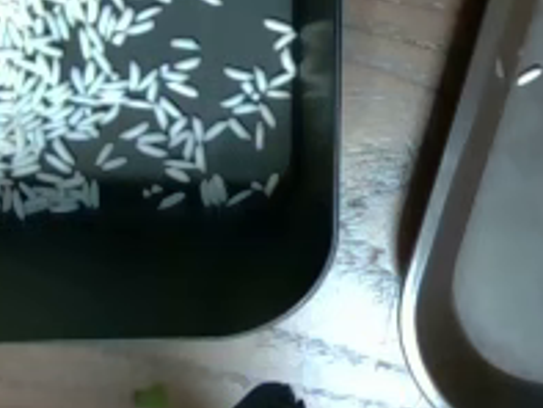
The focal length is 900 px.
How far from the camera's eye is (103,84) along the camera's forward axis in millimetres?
213

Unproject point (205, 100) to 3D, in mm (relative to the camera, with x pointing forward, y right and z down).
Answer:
(214, -14, -24)

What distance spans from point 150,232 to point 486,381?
9.8cm

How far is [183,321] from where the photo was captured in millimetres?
197

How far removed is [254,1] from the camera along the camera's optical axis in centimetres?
20.3

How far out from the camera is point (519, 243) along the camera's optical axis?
228mm

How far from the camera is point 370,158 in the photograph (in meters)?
0.222

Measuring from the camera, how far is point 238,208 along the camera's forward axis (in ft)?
0.738

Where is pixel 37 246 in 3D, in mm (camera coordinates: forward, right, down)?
(225, -53, 9)

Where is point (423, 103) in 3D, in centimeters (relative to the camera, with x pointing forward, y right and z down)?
(21.5, 3.7, -2.4)

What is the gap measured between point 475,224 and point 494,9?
0.057 m

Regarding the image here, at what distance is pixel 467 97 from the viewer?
20.9 cm

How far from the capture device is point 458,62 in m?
0.210

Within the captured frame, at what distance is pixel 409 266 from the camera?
22.9 cm
